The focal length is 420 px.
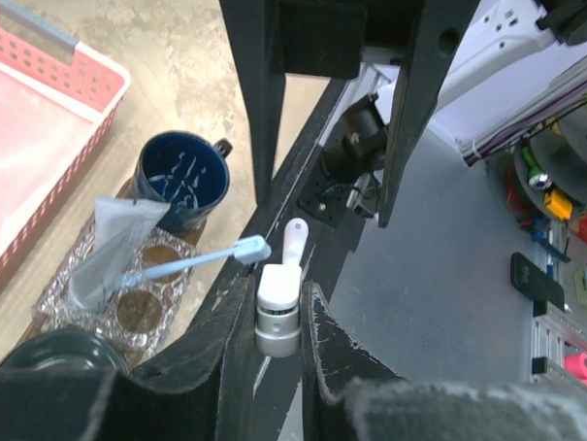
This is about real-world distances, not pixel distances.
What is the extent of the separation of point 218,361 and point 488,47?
482mm

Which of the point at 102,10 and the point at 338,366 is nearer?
the point at 338,366

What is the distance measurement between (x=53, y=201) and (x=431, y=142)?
65.9 cm

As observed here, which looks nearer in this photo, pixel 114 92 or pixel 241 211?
pixel 114 92

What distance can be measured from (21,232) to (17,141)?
126 millimetres

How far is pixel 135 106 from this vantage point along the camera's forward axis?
21.31 inches

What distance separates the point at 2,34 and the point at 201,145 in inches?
9.57

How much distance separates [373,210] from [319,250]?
0.412 feet

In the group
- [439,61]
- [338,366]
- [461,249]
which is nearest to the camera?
[338,366]

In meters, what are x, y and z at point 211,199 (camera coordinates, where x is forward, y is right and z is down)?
(0.443, -0.086, -0.022)

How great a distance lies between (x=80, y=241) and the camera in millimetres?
343

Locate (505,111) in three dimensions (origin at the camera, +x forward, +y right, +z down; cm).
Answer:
(78.4, 40.5, -20.8)

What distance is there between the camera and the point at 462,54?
0.467 m

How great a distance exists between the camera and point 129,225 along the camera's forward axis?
0.278 metres

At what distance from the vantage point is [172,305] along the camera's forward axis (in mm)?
360

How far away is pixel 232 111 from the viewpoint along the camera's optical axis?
24.31 inches

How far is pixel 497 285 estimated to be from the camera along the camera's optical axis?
0.740 meters

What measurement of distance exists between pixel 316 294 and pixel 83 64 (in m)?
0.440

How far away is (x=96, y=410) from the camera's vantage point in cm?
3.3

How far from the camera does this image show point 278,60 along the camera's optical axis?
6.85 inches

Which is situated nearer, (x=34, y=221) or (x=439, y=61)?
(x=439, y=61)

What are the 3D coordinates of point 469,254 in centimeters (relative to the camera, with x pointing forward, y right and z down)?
(73.5, 31.2, 6.1)

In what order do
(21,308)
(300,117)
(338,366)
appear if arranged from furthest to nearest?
1. (300,117)
2. (21,308)
3. (338,366)
